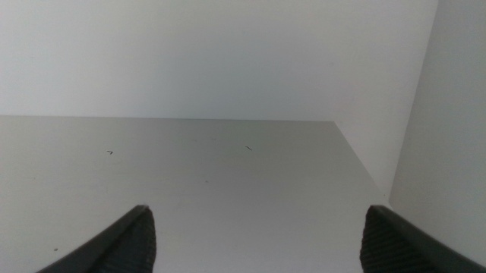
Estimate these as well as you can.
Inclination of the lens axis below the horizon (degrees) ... 25
